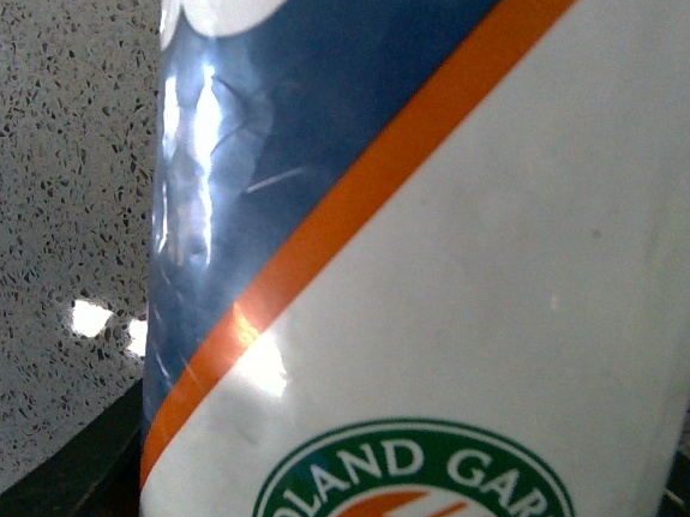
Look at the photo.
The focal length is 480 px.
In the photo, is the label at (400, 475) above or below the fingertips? below
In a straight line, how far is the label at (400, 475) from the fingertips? 4.4 centimeters
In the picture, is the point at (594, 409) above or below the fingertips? below
